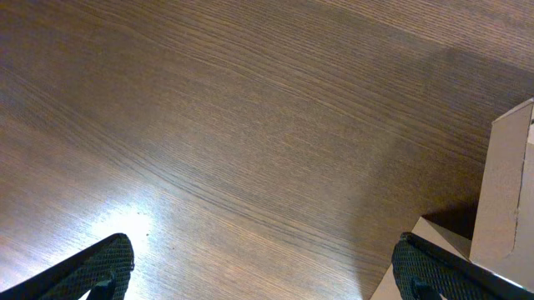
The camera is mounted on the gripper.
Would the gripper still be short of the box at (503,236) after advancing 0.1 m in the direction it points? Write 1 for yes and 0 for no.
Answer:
0
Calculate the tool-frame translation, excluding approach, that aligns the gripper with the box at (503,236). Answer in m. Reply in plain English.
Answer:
Move 0.166 m right and 0.064 m down.
